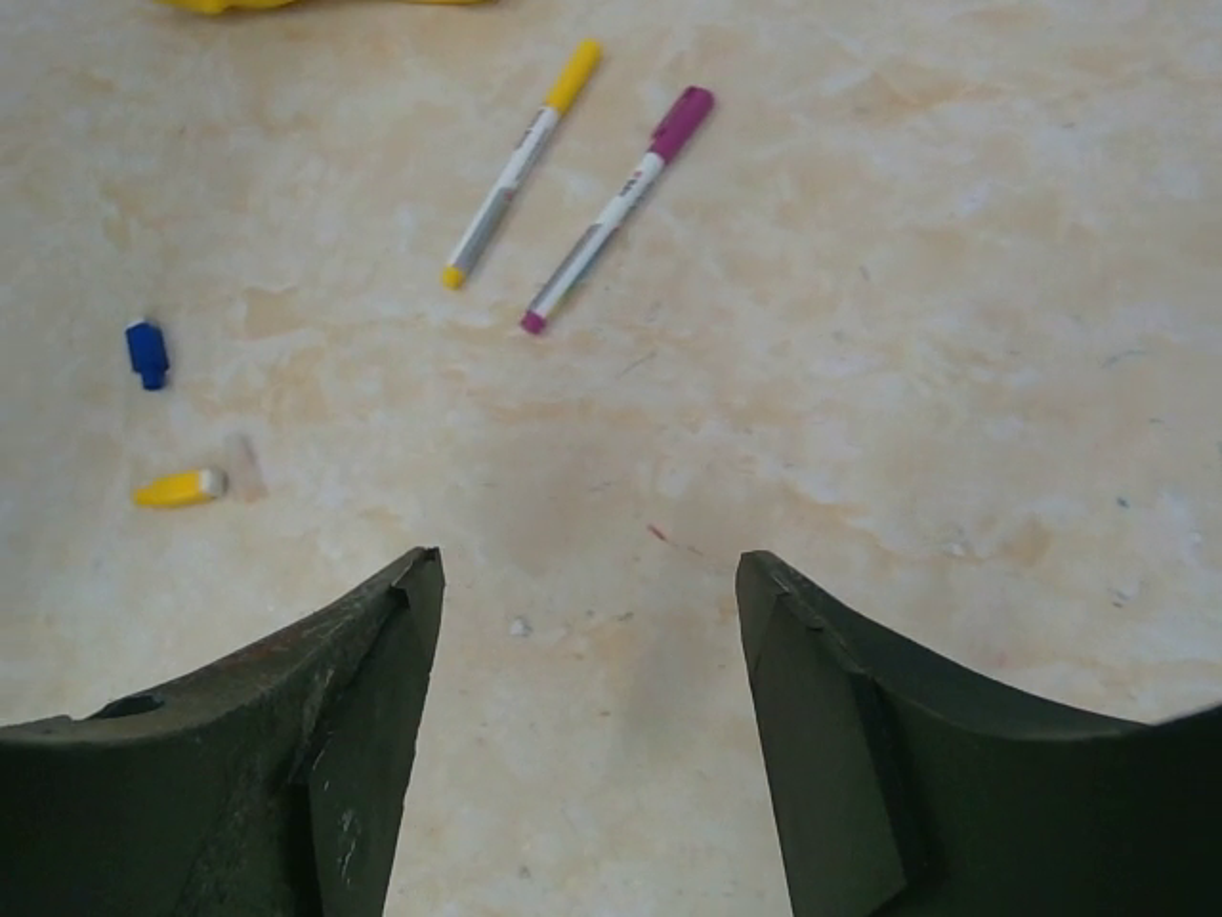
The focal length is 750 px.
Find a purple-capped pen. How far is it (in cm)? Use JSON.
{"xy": [694, 106], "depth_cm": 34.1}
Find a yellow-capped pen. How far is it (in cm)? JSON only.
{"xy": [587, 56], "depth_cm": 36.2}
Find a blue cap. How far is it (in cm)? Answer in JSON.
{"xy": [146, 342], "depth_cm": 36.0}
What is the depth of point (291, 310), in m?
0.36
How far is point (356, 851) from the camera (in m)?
0.10
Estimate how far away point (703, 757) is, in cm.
27.7
